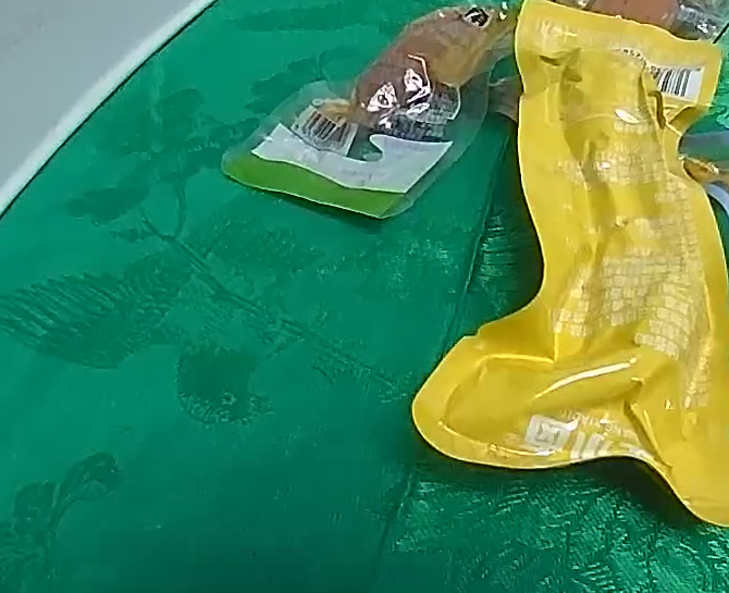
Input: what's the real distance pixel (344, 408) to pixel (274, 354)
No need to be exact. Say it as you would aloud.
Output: twenty-four millimetres
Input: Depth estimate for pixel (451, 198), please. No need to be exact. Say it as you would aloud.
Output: one hundred eighty-eight millimetres
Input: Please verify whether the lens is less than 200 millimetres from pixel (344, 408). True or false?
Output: true
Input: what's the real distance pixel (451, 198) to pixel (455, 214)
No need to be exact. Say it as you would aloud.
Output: seven millimetres
